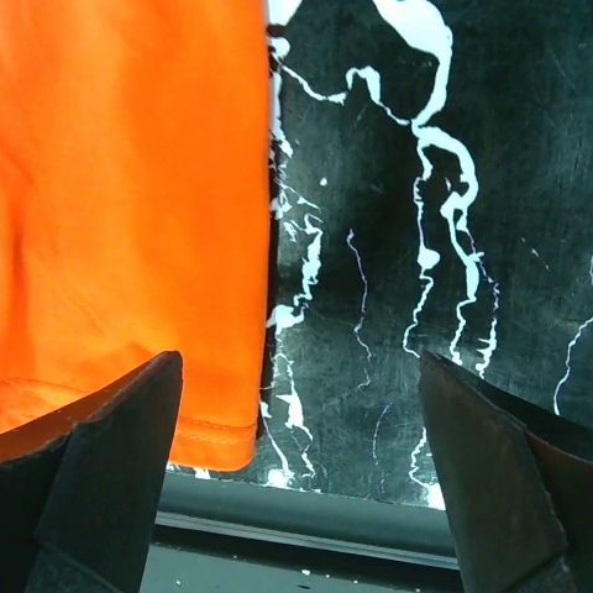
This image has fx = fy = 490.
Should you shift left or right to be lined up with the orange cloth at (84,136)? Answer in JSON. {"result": "left"}
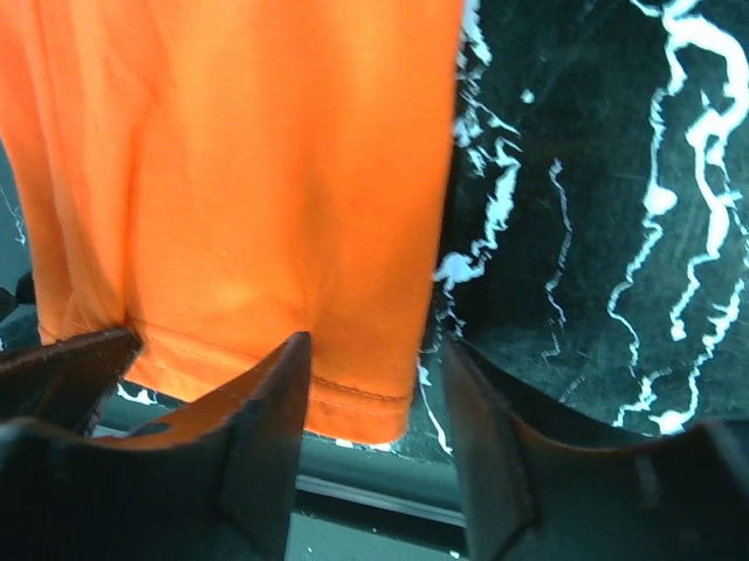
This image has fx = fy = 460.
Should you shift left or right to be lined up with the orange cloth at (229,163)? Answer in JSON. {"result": "left"}
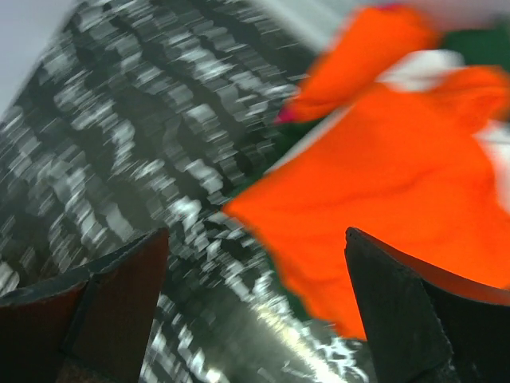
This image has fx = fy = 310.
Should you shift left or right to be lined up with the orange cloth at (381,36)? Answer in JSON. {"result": "right"}
